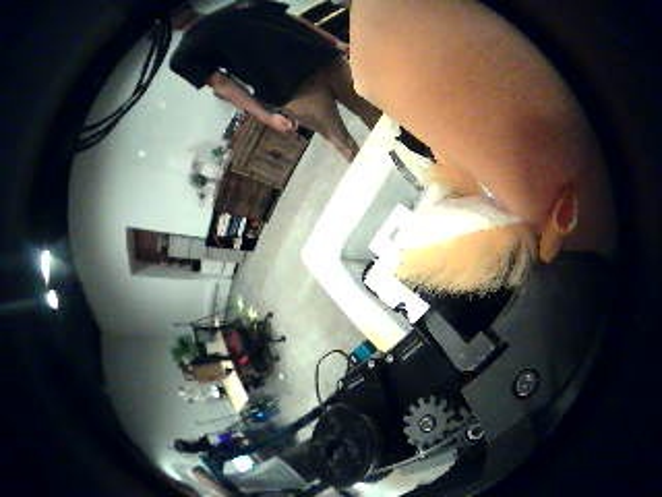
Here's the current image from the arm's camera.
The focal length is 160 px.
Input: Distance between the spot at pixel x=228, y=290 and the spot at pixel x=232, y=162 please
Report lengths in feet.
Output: 9.2 ft
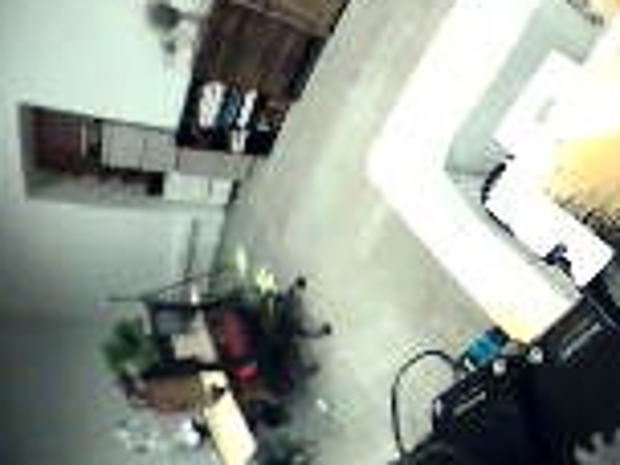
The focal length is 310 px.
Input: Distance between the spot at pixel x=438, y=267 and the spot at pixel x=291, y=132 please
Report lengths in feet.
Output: 5.3 ft
